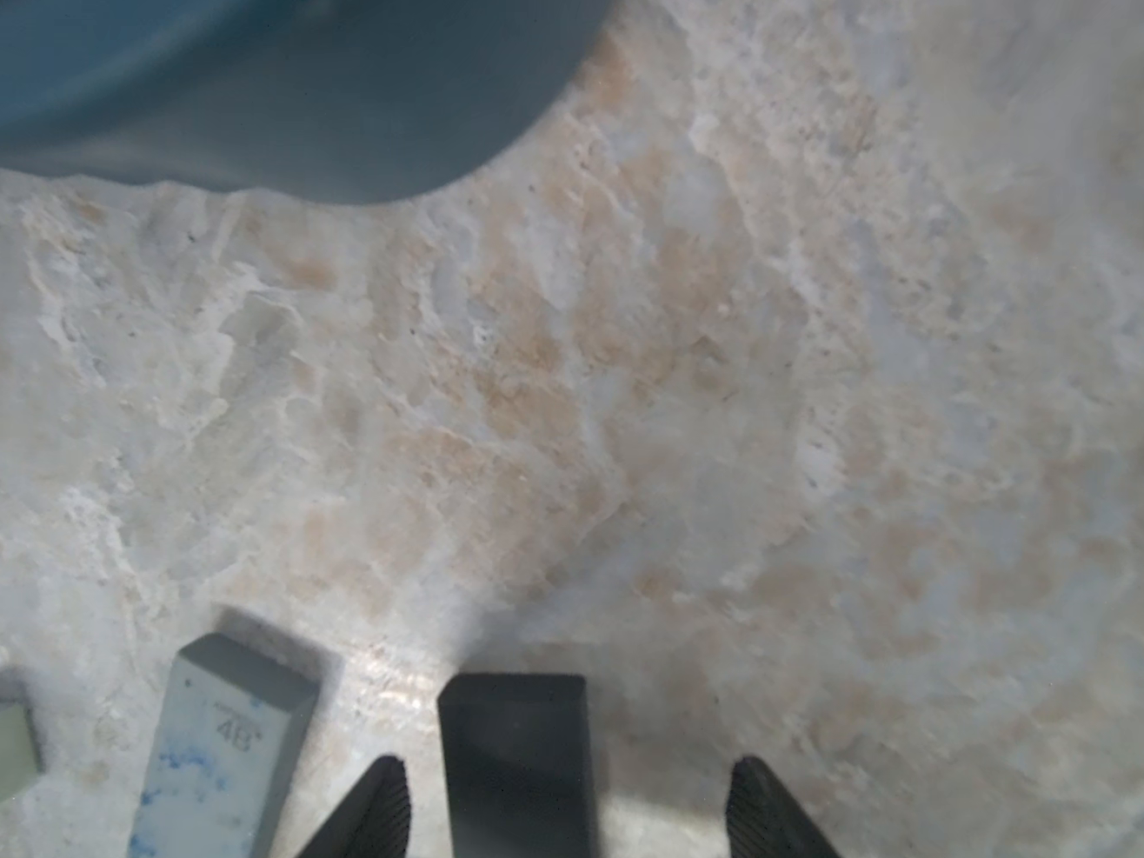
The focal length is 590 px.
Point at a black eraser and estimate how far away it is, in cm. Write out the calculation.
Location: (517, 731)
Endpoints: (450, 824), (596, 811)
Apparent size = sqrt((596 - 450)^2 + (824 - 811)^2) = 147 px
True size: about 2.6 cm
Distance = focal length * true size / apparent size = 590 * 2.6 / 147 = 10.4 cm
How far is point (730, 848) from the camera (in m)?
0.10
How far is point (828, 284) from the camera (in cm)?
8.8
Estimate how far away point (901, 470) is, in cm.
9.0
